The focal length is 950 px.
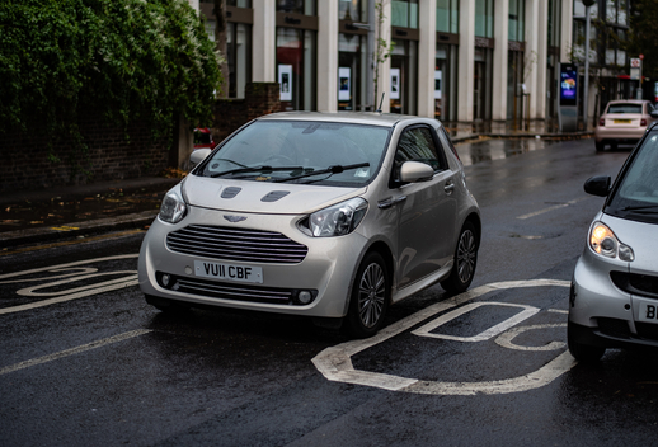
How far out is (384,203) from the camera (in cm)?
712

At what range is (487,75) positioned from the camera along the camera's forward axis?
5048 centimetres

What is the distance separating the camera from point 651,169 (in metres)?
6.50

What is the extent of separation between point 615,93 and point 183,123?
59.8 m

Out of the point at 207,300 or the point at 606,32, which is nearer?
the point at 207,300

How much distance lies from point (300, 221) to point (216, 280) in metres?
0.72

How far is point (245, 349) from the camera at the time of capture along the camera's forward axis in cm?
655

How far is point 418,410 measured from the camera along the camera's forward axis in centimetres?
532

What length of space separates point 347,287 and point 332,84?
3070 centimetres

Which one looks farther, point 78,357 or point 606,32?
point 606,32

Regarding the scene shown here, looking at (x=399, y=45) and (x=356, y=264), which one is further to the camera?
(x=399, y=45)

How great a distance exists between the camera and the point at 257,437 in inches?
190

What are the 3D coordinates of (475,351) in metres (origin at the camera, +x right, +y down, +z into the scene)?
(1.03, 0.89, 6.67)

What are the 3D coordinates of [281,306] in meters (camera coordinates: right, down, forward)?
(-0.33, 0.57, 6.57)

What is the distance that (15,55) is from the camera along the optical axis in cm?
1465

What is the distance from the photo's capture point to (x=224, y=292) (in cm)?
671

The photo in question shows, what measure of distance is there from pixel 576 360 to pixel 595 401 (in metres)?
0.89

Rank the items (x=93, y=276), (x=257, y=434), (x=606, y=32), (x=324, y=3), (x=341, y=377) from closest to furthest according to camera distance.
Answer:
(x=257, y=434)
(x=341, y=377)
(x=93, y=276)
(x=324, y=3)
(x=606, y=32)

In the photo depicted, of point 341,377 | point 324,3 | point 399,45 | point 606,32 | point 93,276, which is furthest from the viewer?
point 606,32

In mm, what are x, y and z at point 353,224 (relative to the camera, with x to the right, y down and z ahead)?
(176, 4, 6765)

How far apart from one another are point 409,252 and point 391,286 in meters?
0.41

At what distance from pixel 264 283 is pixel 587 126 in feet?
148

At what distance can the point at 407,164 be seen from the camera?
24.2 feet
